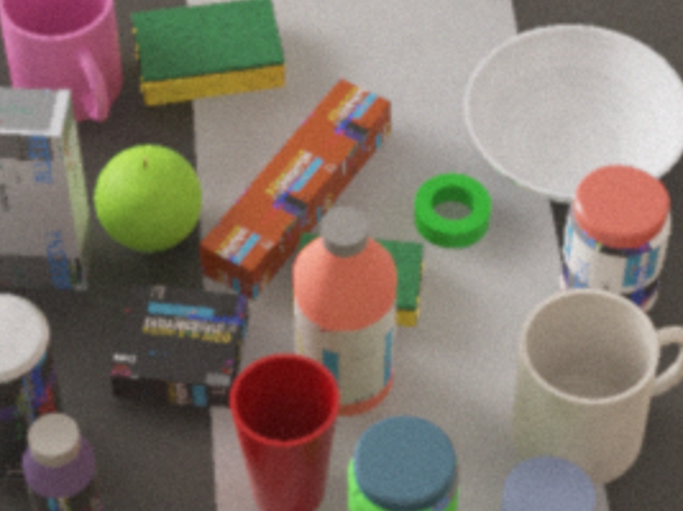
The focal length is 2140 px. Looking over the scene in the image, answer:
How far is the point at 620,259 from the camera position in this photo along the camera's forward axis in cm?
142.3

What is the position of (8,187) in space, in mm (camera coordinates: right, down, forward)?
(-218, -45, 1424)

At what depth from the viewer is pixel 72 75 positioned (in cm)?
156.4

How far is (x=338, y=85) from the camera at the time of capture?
1575mm

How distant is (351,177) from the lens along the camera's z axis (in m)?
1.56

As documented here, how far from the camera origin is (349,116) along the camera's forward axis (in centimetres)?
155.7

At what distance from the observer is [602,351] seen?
1.43 m

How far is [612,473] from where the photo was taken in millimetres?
1409

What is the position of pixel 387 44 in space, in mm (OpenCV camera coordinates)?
(35, -163, 1648)

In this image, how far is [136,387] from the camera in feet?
4.73

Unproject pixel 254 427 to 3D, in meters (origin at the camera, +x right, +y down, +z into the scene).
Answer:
(-0.055, 0.110, 1.379)

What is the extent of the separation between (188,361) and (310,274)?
133 millimetres

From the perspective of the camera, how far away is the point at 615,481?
141.7 centimetres
